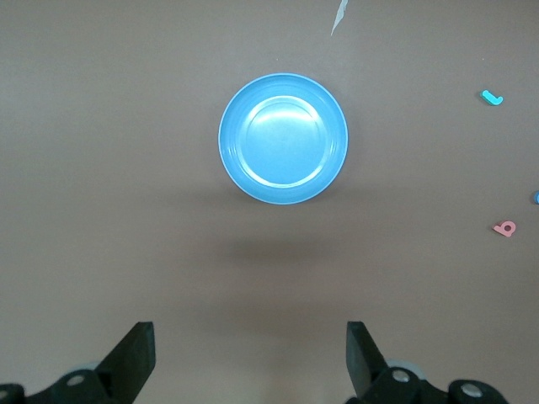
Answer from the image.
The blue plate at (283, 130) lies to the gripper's right.
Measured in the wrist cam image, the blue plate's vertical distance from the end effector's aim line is 0.148 metres up.
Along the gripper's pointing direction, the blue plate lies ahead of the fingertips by 0.363 metres.
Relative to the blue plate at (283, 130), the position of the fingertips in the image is lower.
